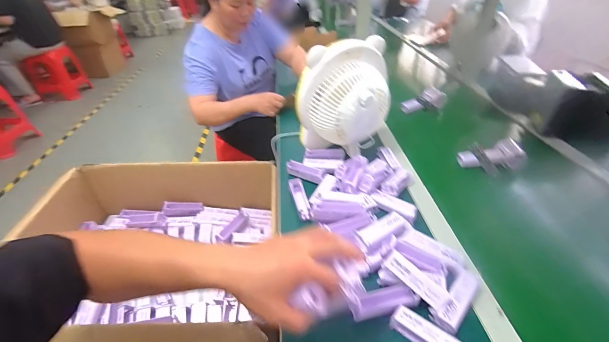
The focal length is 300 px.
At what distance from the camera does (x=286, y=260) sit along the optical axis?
1.149 ft

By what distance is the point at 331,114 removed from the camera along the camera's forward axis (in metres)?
0.690

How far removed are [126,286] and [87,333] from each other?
0.579 ft

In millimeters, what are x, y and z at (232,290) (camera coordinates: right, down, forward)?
(-80, 133, 335)

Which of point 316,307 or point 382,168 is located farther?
point 382,168

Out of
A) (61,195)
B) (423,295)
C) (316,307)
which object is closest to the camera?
(316,307)

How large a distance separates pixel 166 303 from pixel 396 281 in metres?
0.480

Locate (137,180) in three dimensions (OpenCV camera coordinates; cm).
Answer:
(-44.1, 2.6, 79.8)

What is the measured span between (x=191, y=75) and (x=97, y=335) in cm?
86.2

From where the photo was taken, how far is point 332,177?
0.701 metres

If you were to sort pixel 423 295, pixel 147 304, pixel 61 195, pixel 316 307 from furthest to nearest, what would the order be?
pixel 61 195 → pixel 147 304 → pixel 423 295 → pixel 316 307

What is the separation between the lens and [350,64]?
71.7 centimetres

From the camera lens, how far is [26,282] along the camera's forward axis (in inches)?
10.92

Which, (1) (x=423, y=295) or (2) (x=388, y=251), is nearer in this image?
(1) (x=423, y=295)

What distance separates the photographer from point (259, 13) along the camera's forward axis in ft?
4.033

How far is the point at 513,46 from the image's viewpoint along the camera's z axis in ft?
4.676

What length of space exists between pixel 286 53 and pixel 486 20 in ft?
2.502

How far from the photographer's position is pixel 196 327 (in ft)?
1.526

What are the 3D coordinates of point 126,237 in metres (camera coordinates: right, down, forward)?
(-0.221, 0.083, 0.374)

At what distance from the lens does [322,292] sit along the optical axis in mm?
350

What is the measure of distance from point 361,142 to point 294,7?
5.803 feet

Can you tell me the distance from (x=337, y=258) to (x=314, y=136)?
457 mm

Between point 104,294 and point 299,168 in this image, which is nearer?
point 104,294
